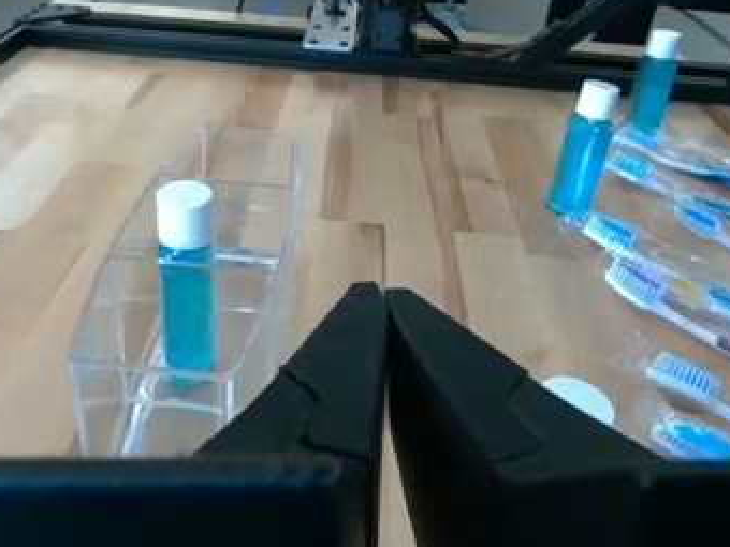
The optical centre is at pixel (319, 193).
<question>Along the camera axes (x right, y down, z forward), how far is the white-capped blue bottle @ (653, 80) from the camera in each direction? Give signed values in cm.</question>
<answer>[29.0, -9.9, 60.0]</answer>
